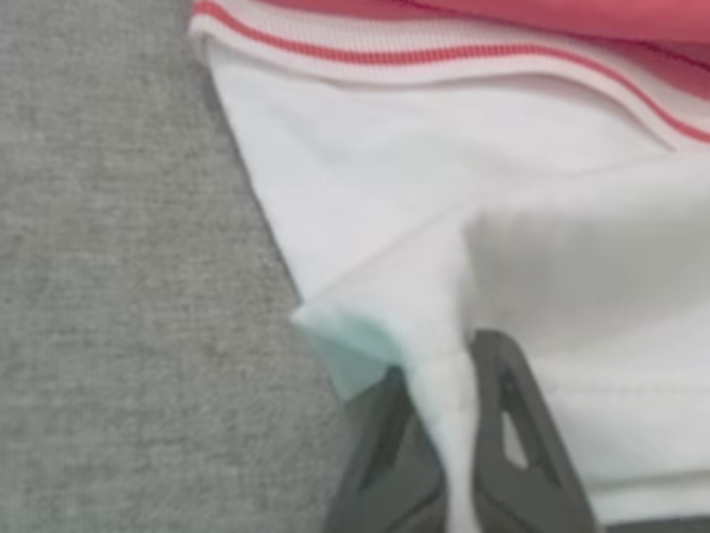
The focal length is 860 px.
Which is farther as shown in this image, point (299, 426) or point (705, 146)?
point (705, 146)

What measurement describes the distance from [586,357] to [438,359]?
0.120 feet

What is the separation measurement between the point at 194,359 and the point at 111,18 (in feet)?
0.224

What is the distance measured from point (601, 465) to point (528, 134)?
61 millimetres

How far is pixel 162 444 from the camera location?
104 millimetres

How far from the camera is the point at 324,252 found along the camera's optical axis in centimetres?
12.4

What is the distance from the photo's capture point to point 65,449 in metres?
0.102

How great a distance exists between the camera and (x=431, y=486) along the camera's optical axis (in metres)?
0.078

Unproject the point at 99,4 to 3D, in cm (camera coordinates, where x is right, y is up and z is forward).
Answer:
(-4.2, 4.4, 15.1)

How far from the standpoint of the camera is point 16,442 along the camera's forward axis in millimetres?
101

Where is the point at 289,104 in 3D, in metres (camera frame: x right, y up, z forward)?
(-0.010, 0.026, 0.140)

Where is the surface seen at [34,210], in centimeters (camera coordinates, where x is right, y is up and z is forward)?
(-4.2, 0.7, 12.1)

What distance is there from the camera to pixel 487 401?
8.7 centimetres

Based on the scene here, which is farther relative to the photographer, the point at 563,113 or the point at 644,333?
the point at 563,113

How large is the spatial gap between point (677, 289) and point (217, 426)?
0.227ft

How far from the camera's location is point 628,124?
151 mm

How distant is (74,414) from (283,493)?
0.026 meters

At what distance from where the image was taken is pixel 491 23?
156mm

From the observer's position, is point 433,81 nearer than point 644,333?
No

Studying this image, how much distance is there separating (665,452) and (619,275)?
2.6 cm

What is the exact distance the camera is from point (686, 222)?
12.4 cm
